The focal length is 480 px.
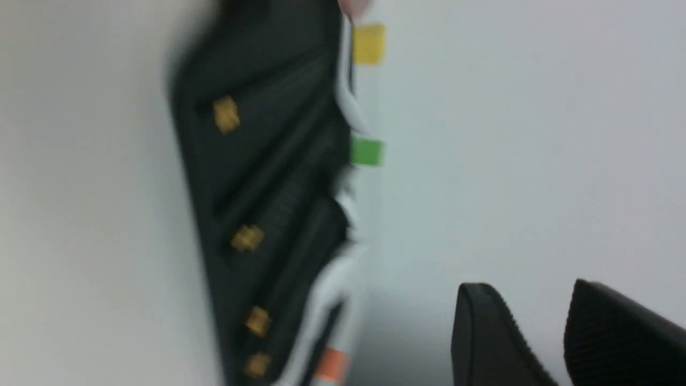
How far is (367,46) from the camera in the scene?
1.762ft

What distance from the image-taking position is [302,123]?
1.374ft

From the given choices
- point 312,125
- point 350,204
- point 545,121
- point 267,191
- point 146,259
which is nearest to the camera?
point 146,259

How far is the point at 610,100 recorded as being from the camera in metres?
0.619

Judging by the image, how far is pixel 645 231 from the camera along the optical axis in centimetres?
68.8

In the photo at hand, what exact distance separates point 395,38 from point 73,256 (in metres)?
0.551

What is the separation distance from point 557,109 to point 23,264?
2.065ft

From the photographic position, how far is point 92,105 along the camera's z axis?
193mm

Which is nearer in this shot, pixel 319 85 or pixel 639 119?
pixel 319 85

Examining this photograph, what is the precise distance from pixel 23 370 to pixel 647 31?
0.670m

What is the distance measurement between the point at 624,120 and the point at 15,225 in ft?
2.188

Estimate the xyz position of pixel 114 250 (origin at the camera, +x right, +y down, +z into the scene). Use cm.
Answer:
(-10.4, 2.3, 21.9)

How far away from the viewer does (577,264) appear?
74.0 centimetres

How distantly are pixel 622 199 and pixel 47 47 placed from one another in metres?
0.703

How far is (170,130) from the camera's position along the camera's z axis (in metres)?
0.246

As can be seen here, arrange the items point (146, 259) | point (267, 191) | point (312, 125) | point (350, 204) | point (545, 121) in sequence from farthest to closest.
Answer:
point (545, 121) > point (350, 204) > point (312, 125) > point (267, 191) > point (146, 259)

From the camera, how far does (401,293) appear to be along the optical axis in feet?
2.828

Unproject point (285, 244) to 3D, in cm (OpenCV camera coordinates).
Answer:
(-5.1, 4.0, 41.8)

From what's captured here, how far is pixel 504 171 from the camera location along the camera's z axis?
2.312ft

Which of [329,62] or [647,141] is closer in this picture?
[329,62]

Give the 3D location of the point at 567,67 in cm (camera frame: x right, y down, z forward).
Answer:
(28.1, -16.6, 61.4)

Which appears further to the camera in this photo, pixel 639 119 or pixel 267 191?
pixel 639 119

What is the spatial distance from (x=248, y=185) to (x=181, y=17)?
121mm
